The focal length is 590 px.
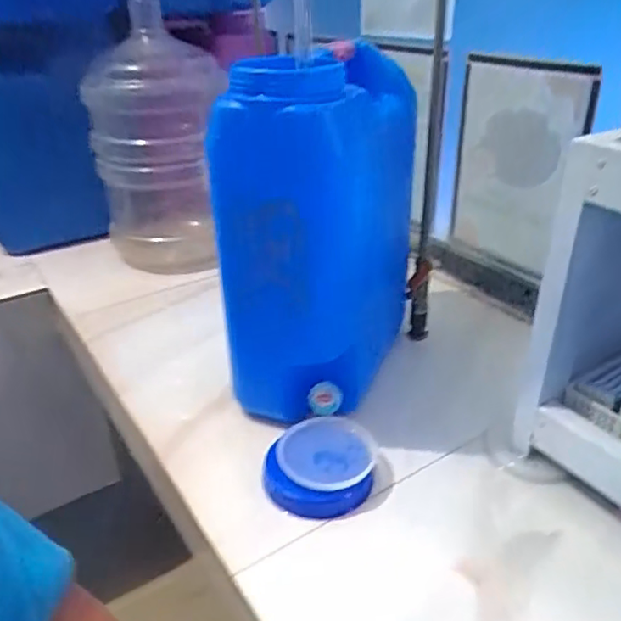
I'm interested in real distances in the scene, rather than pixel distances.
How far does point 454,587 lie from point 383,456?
6.58 inches

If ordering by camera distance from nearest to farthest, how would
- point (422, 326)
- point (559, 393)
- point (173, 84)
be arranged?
point (559, 393), point (422, 326), point (173, 84)

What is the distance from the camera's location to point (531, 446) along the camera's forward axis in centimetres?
65.2

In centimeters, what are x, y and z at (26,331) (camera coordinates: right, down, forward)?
(-50.6, 3.7, 105.5)

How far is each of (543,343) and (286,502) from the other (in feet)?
1.03

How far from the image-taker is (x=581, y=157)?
508mm

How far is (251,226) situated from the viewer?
23.82 inches

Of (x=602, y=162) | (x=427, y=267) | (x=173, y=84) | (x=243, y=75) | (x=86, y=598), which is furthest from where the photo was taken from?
(x=173, y=84)

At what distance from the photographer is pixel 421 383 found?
0.95m

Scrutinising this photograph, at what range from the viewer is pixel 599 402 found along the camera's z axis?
62.2 centimetres

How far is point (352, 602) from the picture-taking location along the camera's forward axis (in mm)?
539

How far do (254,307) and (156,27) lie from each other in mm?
651

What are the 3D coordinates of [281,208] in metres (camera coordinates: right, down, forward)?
(-0.029, -0.101, 0.583)

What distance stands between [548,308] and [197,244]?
30.18 inches

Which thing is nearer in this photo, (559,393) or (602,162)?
(602,162)

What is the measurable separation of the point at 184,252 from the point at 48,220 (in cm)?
38.5

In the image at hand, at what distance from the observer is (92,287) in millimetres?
1179

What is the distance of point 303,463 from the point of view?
653mm

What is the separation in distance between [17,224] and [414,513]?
3.891 ft

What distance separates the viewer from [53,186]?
1.25m

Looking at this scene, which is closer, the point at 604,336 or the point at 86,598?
the point at 86,598

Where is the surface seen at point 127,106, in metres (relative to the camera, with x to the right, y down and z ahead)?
(-0.315, -0.352, 1.021)
